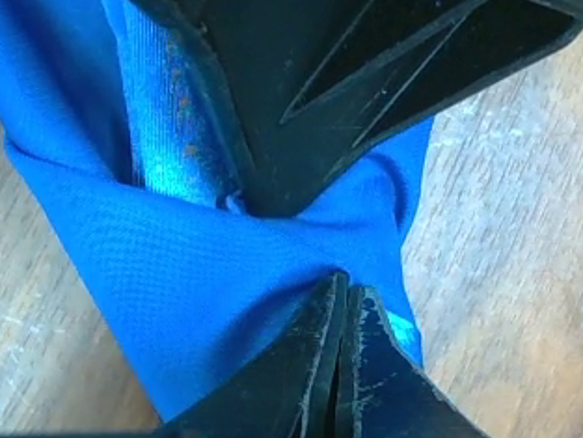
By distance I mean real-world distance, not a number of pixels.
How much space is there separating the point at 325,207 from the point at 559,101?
0.240ft

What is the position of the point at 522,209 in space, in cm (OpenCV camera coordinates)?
(5.9, -0.2, 18.0)

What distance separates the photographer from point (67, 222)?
0.485 ft

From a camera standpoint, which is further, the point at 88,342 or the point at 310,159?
the point at 88,342

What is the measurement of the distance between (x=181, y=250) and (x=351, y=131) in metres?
0.040

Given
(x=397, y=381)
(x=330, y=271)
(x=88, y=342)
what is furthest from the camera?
(x=88, y=342)

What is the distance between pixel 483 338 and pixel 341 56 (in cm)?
9.4

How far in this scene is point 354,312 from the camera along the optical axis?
12.4 centimetres

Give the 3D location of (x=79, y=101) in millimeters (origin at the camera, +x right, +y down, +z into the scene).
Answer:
(-43, -24, 154)

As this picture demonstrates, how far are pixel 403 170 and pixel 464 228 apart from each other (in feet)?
0.083

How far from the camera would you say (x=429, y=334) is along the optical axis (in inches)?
6.95

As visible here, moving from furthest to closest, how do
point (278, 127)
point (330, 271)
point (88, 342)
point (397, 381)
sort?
1. point (88, 342)
2. point (330, 271)
3. point (278, 127)
4. point (397, 381)

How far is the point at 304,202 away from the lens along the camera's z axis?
0.151 meters

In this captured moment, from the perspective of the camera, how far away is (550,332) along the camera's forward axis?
0.592 feet

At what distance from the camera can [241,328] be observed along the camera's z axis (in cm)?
14.3

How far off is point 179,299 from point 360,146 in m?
0.045

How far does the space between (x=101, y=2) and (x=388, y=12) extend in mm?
71

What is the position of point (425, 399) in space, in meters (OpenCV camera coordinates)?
(0.016, 0.022, 0.087)

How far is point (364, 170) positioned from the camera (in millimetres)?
160

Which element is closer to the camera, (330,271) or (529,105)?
(330,271)

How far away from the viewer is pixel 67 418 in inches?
6.58

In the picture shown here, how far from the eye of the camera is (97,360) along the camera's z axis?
16.8 cm
